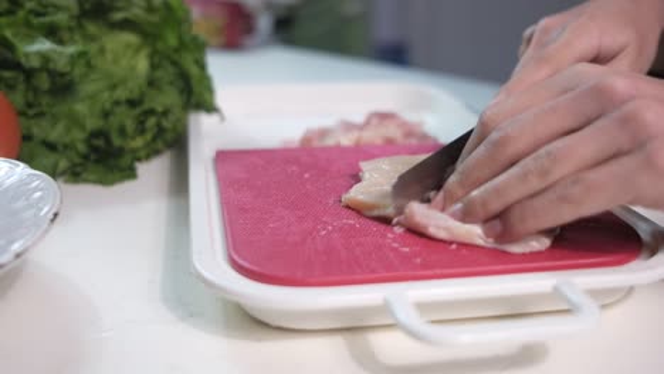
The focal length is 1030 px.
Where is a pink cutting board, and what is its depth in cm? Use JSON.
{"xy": [361, 247], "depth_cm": 58.0}
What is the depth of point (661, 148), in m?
0.54
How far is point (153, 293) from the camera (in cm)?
61.0
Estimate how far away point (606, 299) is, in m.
0.58
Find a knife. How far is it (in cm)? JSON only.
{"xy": [427, 173], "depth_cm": 64.6}
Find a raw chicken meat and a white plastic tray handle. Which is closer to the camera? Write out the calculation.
Raw chicken meat: at (420, 211), depth ≈ 59.0 cm
White plastic tray handle: at (502, 326), depth ≈ 51.0 cm
Depths: 51.0 < 59.0
Answer: white plastic tray handle
